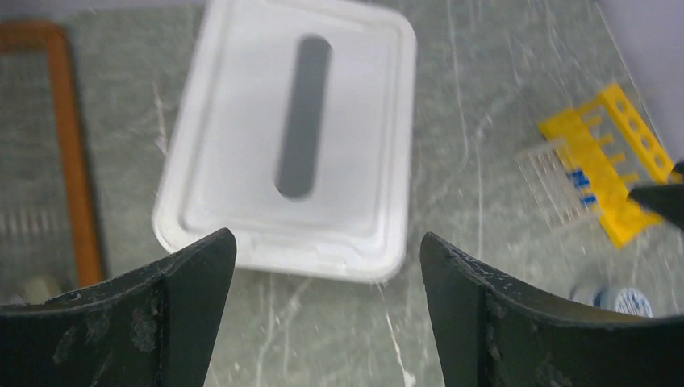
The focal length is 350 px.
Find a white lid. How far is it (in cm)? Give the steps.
Pixel: (290, 54)
Opposite edges: (177, 120), (410, 148)
Size in the image = √((410 − 177)² + (148 − 120)²) = 235 px
Real size ≈ 21.3 cm
Depth = focal length × real size / size in the image = 350 × 21.3 / 235 = 31.7 cm
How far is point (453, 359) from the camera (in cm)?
10.5
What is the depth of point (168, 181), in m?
0.287
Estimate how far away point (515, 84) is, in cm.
59.1
